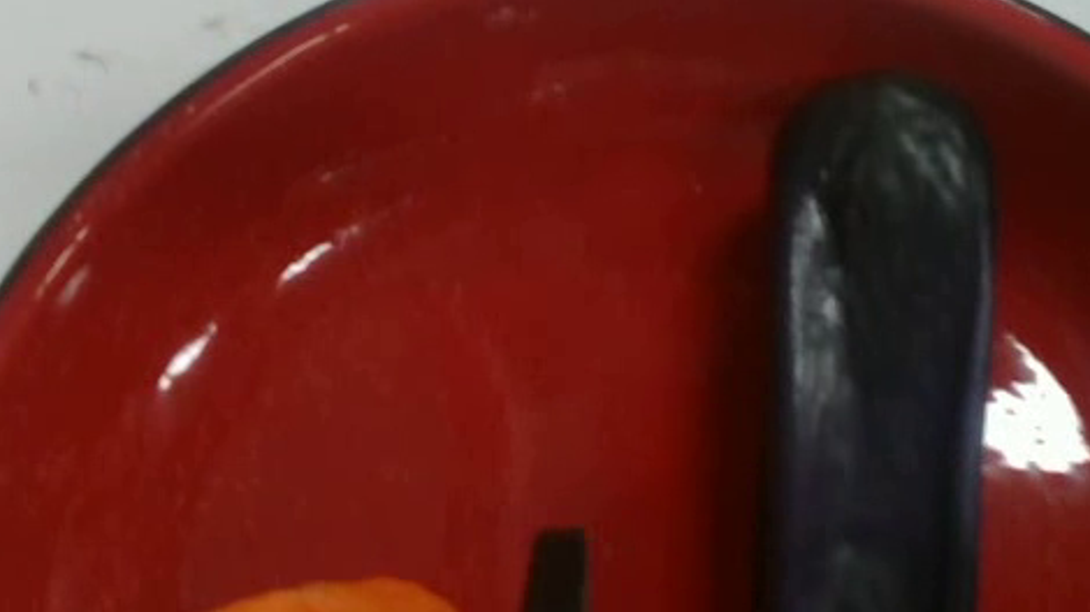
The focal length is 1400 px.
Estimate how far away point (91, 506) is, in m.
0.249
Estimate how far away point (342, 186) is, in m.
0.268
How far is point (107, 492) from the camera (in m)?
0.251
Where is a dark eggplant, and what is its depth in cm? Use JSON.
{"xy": [882, 436], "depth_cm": 21.6}
